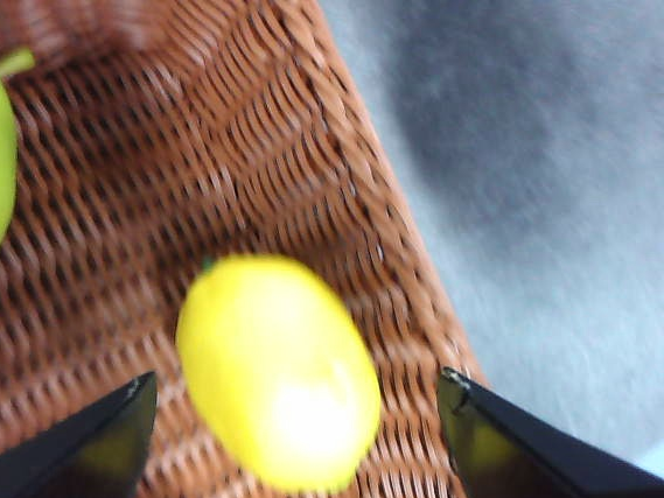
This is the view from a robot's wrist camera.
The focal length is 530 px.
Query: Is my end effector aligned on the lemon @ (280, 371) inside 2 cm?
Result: yes
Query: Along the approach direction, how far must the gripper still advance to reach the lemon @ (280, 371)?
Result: about 0.019 m
